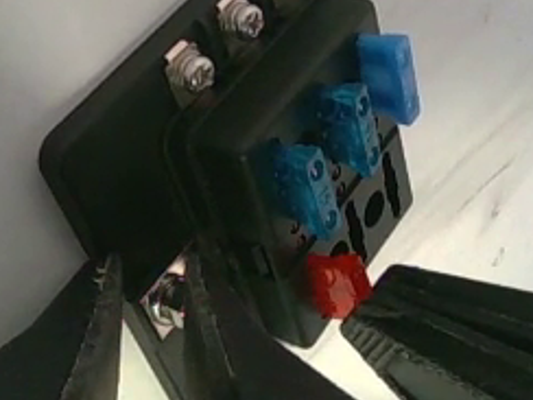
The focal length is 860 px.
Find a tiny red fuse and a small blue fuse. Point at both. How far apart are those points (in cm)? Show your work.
Tiny red fuse: pixel (337, 280), depth ≈ 16.2 cm
Small blue fuse: pixel (298, 165), depth ≈ 14.8 cm
Difference in the image plane ≈ 2.4 cm
Depth difference = 16.2 - 14.8 = 1.4 cm
Straight-line distance = sqrt(difference in the image plane^2 + depth difference^2) = sqrt(2.4^2 + 1.4^2) = 2.8 cm
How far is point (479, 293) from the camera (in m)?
0.146
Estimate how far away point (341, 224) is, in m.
0.173
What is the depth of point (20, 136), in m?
0.133
